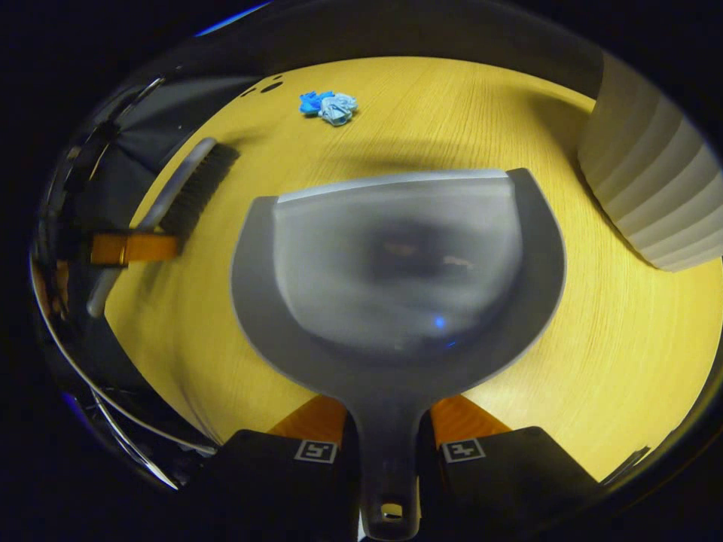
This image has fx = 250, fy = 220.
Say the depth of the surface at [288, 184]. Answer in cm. 19.6
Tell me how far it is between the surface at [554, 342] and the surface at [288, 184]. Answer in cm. 24.5
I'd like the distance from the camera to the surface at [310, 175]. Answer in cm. 19.3
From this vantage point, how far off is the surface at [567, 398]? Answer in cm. 8.9
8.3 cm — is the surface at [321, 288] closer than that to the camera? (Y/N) N
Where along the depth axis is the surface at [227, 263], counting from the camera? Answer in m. 0.187
